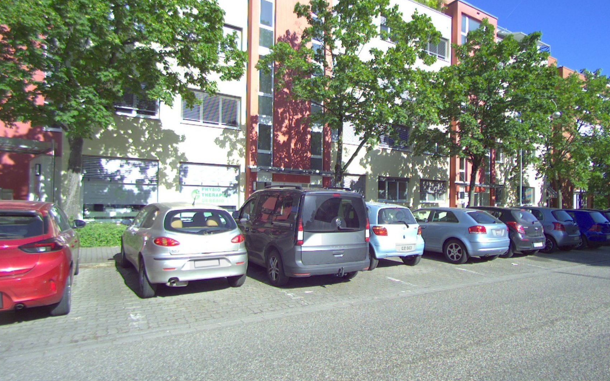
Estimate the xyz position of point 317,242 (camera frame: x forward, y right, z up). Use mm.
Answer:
(6096, 209, -875)

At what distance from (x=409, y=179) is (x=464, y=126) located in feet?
16.4

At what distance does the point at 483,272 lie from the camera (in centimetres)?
784

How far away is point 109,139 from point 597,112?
95.0ft

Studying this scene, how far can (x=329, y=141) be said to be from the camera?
20615mm

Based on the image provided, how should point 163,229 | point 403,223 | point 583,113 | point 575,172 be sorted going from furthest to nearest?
point 575,172 → point 583,113 → point 403,223 → point 163,229

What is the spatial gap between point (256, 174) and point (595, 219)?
14.1 meters

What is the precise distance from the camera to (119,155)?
49.8 feet

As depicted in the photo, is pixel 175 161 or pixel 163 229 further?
pixel 175 161

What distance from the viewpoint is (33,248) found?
13.5ft

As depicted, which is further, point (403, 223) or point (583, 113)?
point (583, 113)

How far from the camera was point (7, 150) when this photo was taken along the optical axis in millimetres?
17682

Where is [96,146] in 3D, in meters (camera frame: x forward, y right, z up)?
(14.55, -8.66, 1.76)

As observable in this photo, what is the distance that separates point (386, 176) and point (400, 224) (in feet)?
51.1

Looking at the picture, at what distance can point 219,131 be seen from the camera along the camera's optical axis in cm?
1726

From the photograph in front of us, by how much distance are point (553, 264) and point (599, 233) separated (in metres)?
5.47

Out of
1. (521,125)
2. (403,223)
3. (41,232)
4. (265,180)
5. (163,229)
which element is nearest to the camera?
(41,232)

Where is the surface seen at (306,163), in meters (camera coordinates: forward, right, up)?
(19.27, 0.06, 1.41)

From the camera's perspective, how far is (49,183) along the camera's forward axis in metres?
14.7

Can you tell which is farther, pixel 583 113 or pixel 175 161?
pixel 583 113

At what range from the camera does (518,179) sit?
31.5 m

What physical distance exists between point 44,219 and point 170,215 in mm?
1683

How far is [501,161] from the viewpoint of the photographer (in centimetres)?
3007
